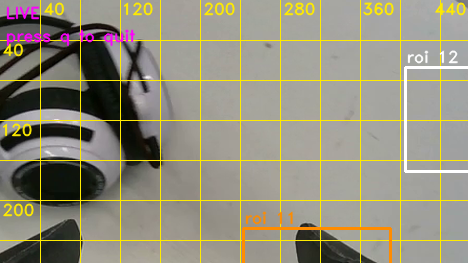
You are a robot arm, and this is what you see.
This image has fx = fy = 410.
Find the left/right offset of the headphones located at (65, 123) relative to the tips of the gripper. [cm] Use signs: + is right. -8.9
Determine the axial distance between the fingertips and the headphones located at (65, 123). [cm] 12.5
